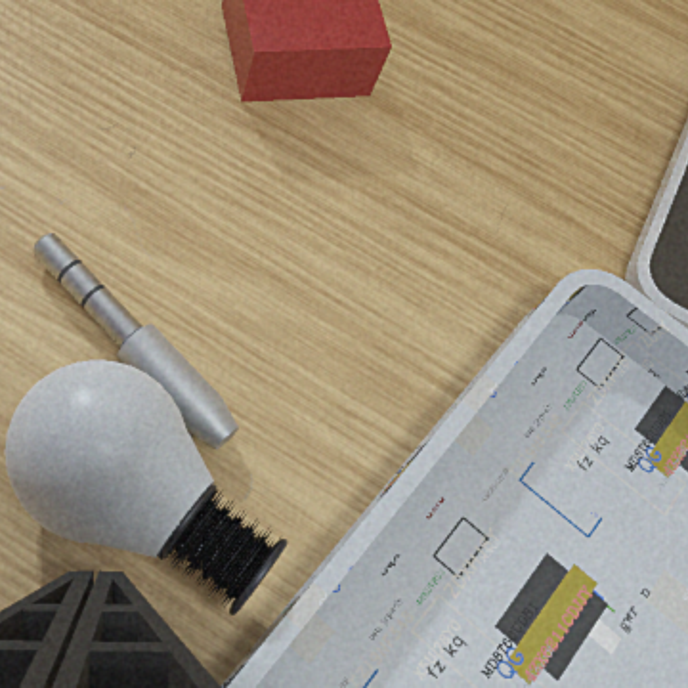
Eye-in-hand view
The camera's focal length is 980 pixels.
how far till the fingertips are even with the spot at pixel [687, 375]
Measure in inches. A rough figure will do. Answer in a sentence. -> To be level with the spot at pixel [687, 375], the gripper must still advance 2 in.
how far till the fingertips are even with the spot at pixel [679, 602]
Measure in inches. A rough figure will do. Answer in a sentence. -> To be level with the spot at pixel [679, 602], the gripper must still advance 1 in.
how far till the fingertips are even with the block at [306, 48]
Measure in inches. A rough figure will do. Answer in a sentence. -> To be level with the block at [306, 48], the gripper must still advance 3 in.
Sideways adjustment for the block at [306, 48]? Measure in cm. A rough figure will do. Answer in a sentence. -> For the fingers to line up with the block at [306, 48], the hand should shift 4 cm right.
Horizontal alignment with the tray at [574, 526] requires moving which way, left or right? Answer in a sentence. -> The tray at [574, 526] is positioned to the gripper's right.
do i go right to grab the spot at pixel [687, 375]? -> Yes.
